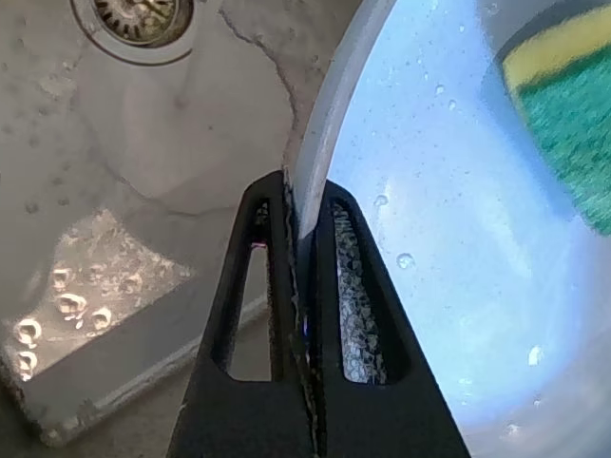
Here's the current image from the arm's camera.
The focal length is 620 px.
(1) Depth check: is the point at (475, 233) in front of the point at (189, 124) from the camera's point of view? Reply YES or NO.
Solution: YES.
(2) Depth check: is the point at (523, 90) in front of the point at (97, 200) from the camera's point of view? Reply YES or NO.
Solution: YES.
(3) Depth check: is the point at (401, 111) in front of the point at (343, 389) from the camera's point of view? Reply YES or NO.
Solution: NO.
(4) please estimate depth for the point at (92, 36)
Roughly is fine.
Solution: 477 mm.
